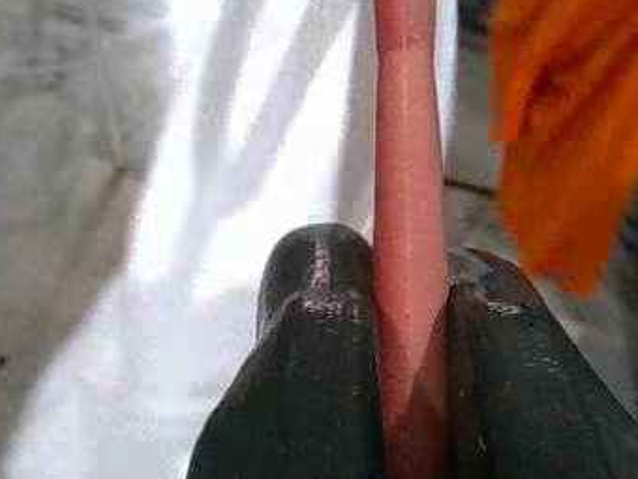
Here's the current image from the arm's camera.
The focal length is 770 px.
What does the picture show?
Two dark gripper fingers hold a long, smooth, pinkish-red rod-like object above a bright white surface, with orange fabric-like material at the upper right.

How much extra depth does the surface at (94,153) have over the surface at (428,327)? Answer in a sentence.
It's 131.6 cm farther away.

Which is nearest the camera out of the bar at (408,62) and the surface at (458,397)? Answer in a sentence.
It's the surface at (458,397).

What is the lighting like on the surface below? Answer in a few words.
Bright, with strong shadows

Find the difference in distance from the camera, the surface at (237,134) versus the surface at (443,464). Tell me briefly.
About 9.7 cm further away.

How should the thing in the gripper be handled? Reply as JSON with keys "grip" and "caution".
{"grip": "Hold it between both fingers with steady, moderate pressure.", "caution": "Move it slowly so it doesn't slip or knock into anything nearby."}

